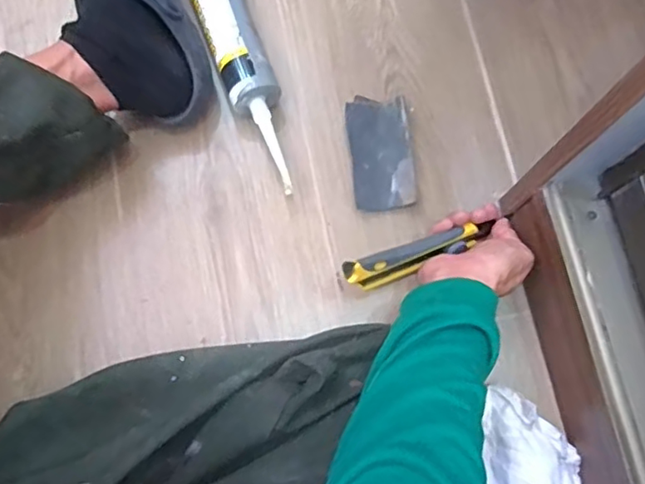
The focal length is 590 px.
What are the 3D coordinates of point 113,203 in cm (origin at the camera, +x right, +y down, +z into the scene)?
(-21.8, -4.0, 60.7)

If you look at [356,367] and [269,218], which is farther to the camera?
[269,218]

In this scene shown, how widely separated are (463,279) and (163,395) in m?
0.276

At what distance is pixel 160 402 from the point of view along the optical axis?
51.3 centimetres

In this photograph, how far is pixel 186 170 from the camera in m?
0.614

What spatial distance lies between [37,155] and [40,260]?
131 millimetres

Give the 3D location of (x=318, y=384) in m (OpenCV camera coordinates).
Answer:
(-0.004, 0.105, 0.435)

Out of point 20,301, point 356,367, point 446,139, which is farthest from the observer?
point 446,139

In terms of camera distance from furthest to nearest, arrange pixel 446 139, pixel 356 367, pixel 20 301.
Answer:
pixel 446 139, pixel 20 301, pixel 356 367

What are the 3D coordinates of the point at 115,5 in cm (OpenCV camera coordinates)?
(-18.7, -21.2, 52.9)

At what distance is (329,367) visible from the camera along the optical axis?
448 millimetres

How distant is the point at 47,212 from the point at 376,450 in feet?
1.419

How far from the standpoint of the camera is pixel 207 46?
0.606 metres

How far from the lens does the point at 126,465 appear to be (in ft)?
1.481

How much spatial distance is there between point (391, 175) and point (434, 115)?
8.9 centimetres

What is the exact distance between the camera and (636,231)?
1.606 ft

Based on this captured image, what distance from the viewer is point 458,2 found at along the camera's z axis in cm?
67.4

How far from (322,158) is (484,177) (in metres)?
0.167

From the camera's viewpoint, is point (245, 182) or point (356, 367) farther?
point (245, 182)

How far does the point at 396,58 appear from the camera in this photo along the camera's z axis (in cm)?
65.3

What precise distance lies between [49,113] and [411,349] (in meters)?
0.350

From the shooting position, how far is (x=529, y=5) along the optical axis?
685mm
